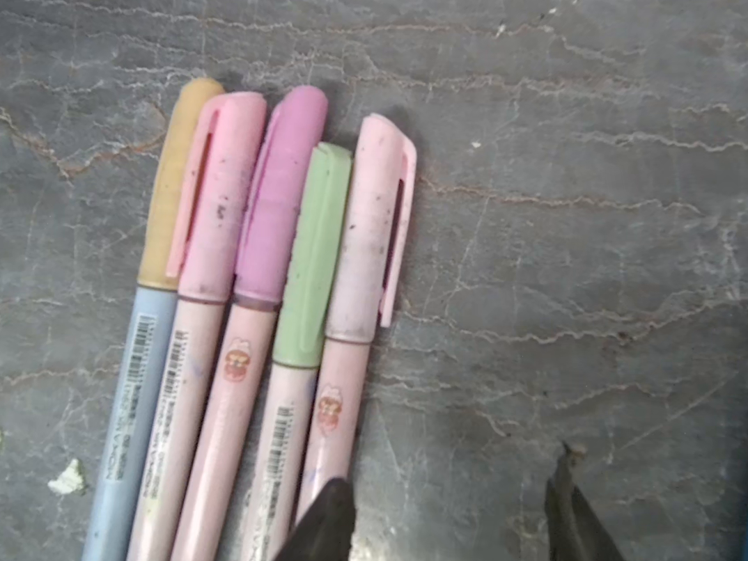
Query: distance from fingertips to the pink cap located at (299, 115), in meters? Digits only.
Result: 0.102
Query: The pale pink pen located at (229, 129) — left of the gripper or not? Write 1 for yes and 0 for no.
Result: 1
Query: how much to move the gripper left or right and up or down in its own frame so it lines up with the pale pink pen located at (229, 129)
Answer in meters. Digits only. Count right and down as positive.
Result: [-0.061, -0.054]
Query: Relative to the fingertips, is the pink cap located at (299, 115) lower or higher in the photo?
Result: higher
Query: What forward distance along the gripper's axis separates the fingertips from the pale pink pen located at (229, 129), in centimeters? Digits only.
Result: 7.1
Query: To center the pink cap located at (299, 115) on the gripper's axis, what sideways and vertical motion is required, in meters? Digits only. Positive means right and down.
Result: [-0.041, -0.058]
